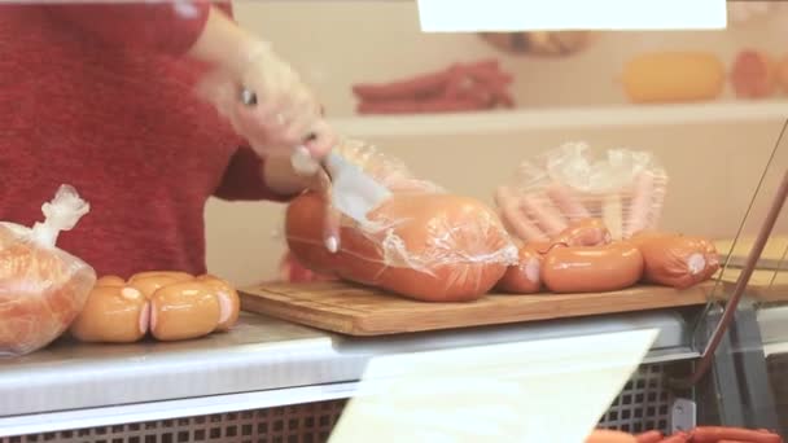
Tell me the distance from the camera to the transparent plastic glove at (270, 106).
163 cm

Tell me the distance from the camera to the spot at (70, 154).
189 cm

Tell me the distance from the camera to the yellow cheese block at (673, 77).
275 cm

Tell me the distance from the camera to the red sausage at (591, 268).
169 cm

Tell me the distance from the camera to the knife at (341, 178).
173 cm

